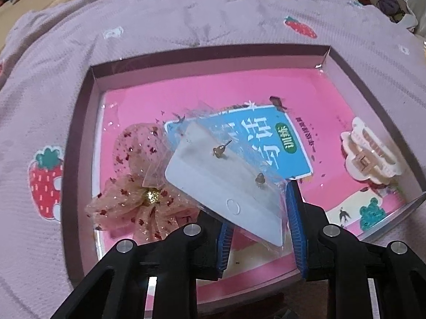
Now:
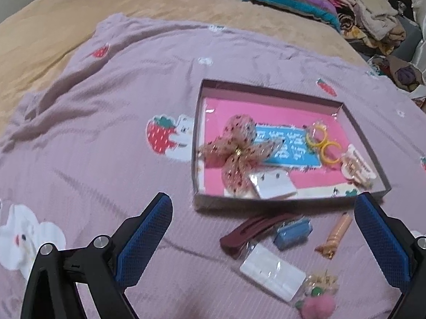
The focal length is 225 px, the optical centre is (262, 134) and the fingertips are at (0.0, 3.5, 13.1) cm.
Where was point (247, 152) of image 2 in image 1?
[164, 200]
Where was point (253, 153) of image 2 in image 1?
[172, 202]
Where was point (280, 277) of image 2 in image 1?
out of view
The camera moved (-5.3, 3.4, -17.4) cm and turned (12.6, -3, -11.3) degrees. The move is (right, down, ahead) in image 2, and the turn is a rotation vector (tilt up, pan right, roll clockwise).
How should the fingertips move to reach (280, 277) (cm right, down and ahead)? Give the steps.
Match in image 1: out of view, so can't triangulate
Estimated depth ≈ 20.7 cm
Right of the camera ≈ 2.0 cm
Down from the camera ≈ 15.4 cm
Offset = (right, down, depth) - fingertips = (2.0, 15.4, 20.7) - (0.0, 3.5, 13.1) = (2.0, 11.9, 7.6) cm
Between the fingers? no
